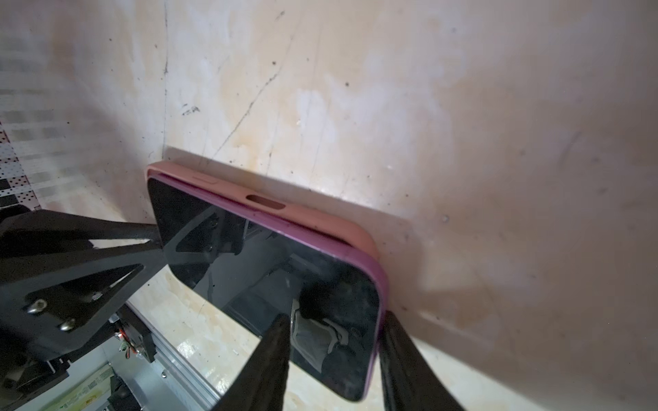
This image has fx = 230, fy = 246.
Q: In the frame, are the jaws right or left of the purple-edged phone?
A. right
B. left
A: A. right
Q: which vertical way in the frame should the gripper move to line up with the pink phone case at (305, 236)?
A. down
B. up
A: B. up
